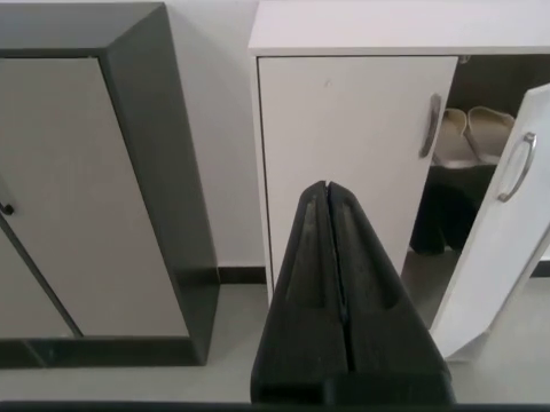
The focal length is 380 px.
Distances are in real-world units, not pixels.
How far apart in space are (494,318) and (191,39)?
785 mm

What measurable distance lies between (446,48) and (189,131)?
51.4cm

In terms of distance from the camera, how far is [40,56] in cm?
45.2

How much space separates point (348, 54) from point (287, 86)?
0.263 ft

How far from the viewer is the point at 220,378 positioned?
0.88 metres

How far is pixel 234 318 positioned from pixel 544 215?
2.386 ft

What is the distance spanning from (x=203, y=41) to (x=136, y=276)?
432 millimetres

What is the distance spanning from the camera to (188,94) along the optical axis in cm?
74.6

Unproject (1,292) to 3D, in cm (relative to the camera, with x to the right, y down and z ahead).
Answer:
(-50.6, 16.1, 73.0)

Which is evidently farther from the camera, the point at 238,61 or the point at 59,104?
the point at 238,61

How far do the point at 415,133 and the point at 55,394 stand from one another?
919mm

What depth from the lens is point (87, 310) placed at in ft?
2.48

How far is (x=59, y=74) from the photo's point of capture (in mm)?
461

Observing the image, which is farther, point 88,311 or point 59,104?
point 88,311

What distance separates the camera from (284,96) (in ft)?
1.53

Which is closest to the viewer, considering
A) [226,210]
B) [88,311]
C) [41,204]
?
[41,204]

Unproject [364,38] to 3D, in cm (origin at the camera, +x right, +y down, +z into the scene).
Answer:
(10.7, -20.1, 45.4)

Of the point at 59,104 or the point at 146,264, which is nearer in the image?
the point at 59,104

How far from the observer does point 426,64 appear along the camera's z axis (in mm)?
438

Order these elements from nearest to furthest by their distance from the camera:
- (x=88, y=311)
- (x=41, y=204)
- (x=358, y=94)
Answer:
1. (x=358, y=94)
2. (x=41, y=204)
3. (x=88, y=311)

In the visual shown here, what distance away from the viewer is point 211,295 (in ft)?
3.17

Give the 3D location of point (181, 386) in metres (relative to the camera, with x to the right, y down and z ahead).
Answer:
(-0.212, 0.410, 0.871)

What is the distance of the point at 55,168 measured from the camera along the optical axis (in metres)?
0.55
